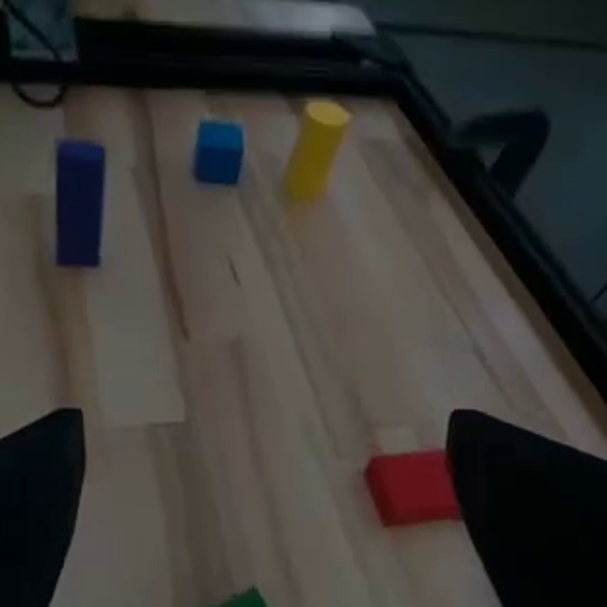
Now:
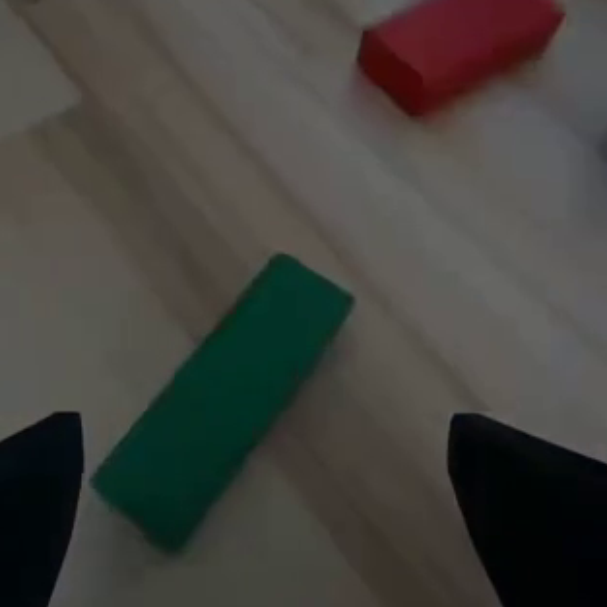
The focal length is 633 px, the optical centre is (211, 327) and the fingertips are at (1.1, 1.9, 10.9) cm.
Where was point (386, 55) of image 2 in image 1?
[380, 479]
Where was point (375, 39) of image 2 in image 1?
[376, 465]
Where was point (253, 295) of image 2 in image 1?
out of view
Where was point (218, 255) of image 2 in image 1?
[220, 568]
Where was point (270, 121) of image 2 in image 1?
[292, 487]
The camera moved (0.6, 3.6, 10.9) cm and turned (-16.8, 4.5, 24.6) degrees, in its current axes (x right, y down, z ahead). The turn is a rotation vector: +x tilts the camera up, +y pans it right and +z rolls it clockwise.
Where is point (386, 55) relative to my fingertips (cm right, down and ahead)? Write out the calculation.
Same point in image 1: (380, 479)
Lens distortion: small
Without the rotation = (380, 479) rotated by (16.8, -4.5, -24.6) degrees = (335, 224)
Parallax in y = 224 − 55 = 169 px
Pixels from centre = 224 − 327 = -103 px
Depth = (focal length × move down − pixels from centre × move ahead) ÷ parallax = (633 × 3.6 − (-103) × 10.9) ÷ 169 = (2278.8 − (-1122.7)) ÷ 169 = 3401.5 ÷ 169 = 20.1 cm
Right of the camera = (x − centre x) × depth ÷ focal length = (386 − 211) × 20.1 ÷ 633 = 5.6 cm
Down from the camera = (y − centre y) × depth ÷ focal length = (55 − 327) × 20.1 ÷ 633 = -8.6 cm
Offset = (right, down, depth) − fingertips = (5.6, -8.6, 20.1) − (1.1, 1.9, 10.9) = (4.5, -10.5, 9.2) cm
Would closing now pinch that exact spot? no
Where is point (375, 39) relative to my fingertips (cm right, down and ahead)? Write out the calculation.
Same point in image 1: (376, 465)
Lens distortion: small
Without the rotation = (376, 465) rotated by (16.8, -4.5, -24.6) degrees = (327, 213)
Parallax in y = 213 − 39 = 174 px
Pixels from centre = 213 − 327 = -114 px
Depth = (focal length × move down − pixels from centre × move ahead) ÷ parallax = (633 × 3.6 − (-114) × 10.9) ÷ 174 = (2278.8 − (-1242.6)) ÷ 174 = 3521.4 ÷ 174 = 20.2 cm
Right of the camera = (x − centre x) × depth ÷ focal length = (375 − 211) × 20.2 ÷ 633 = 5.2 cm
Down from the camera = (y − centre y) × depth ÷ focal length = (39 − 327) × 20.2 ÷ 633 = -9.2 cm
Offset = (right, down, depth) − fingertips = (5.2, -9.2, 20.2) − (1.1, 1.9, 10.9) = (4.1, -11.1, 9.3) cm
Would closing now pinch that exact spot? no
